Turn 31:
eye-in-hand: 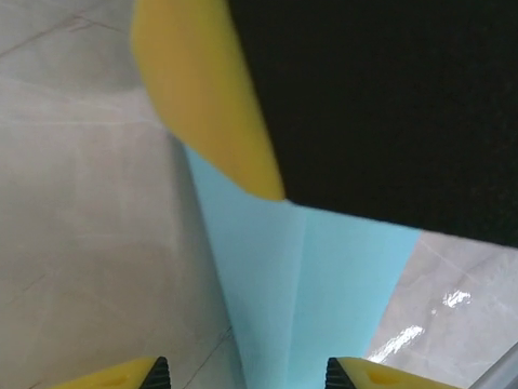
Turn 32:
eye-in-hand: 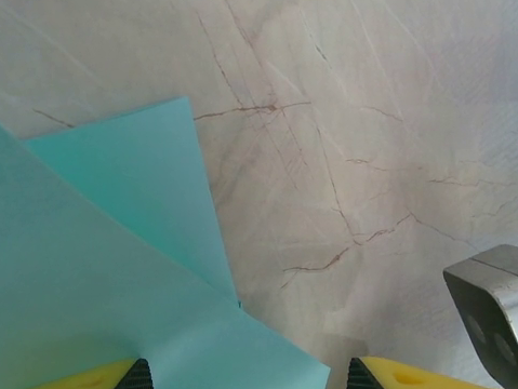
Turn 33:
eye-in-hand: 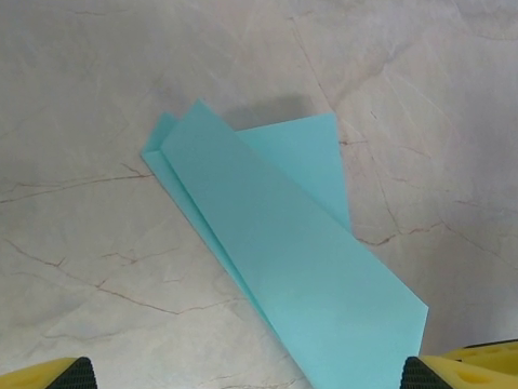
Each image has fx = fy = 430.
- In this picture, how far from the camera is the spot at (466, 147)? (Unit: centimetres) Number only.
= 24.7
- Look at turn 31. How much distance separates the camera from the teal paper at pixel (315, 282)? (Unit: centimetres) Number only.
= 12.1
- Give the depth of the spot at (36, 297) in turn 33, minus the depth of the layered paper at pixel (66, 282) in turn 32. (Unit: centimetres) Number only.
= 4.9
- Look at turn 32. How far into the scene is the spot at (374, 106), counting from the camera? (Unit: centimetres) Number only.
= 13.7
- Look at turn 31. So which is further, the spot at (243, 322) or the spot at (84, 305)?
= spot at (243, 322)
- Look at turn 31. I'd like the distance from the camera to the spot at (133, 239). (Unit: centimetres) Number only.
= 9.4
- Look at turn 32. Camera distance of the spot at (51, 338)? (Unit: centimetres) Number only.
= 7.6
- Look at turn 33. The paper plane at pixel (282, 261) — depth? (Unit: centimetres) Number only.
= 17.0
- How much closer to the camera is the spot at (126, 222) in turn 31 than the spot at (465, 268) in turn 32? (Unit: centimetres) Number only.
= 4.4
